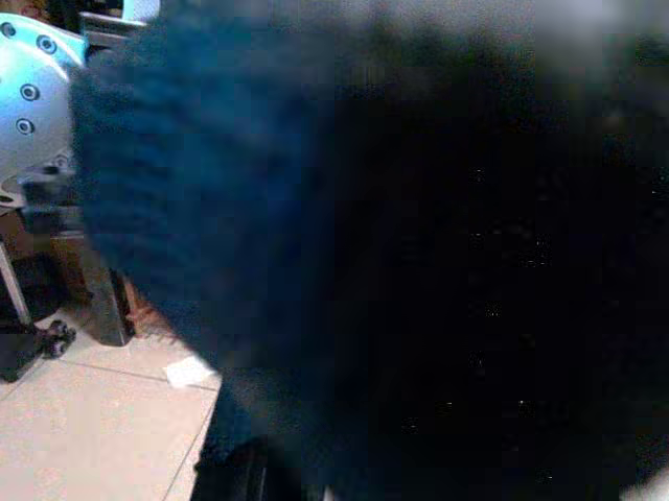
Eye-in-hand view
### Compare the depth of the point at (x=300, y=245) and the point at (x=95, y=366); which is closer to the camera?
The point at (x=300, y=245).

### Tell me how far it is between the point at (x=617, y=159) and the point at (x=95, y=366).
Approx. 1.384 meters.

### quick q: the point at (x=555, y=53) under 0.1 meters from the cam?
Yep.

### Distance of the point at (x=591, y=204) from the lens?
Approx. 0.066 meters.

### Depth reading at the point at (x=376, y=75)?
Approx. 0.072 meters.

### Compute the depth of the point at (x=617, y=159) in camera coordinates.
Approx. 0.065 meters.

